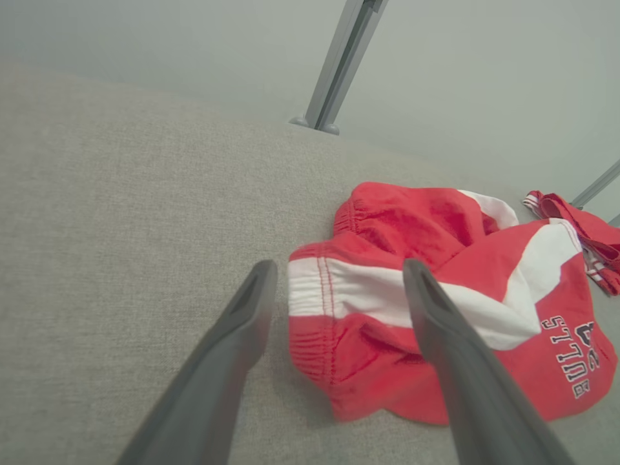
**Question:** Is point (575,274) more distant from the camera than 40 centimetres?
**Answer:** No

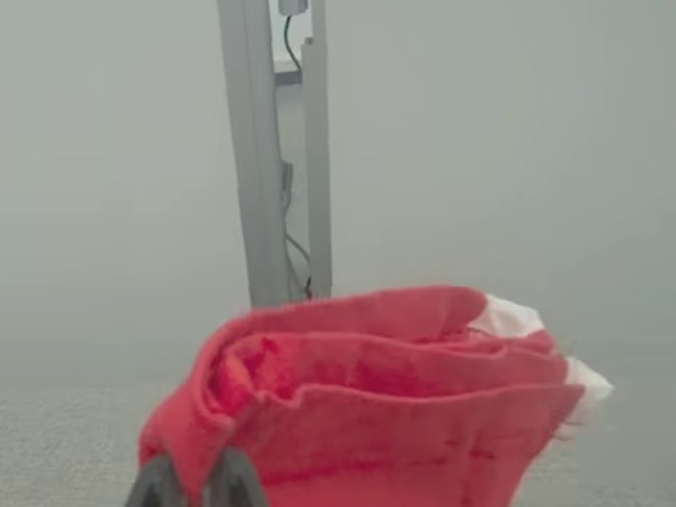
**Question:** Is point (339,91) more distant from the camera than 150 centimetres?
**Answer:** No

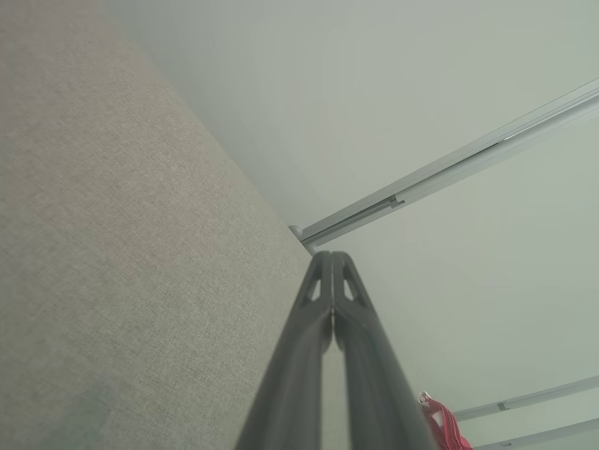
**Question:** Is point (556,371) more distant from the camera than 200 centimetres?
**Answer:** No

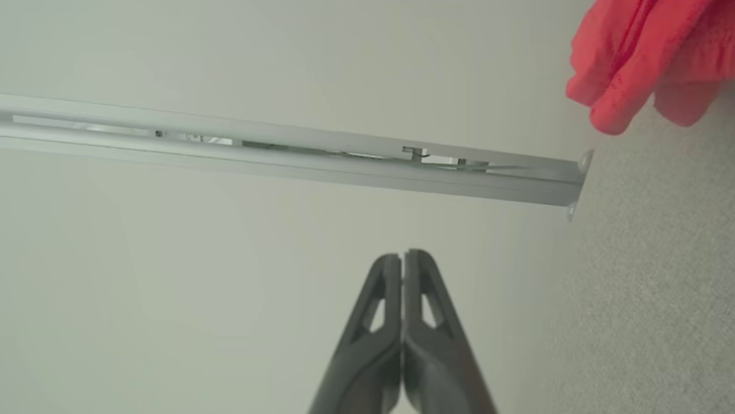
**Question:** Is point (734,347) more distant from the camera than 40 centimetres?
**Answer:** No

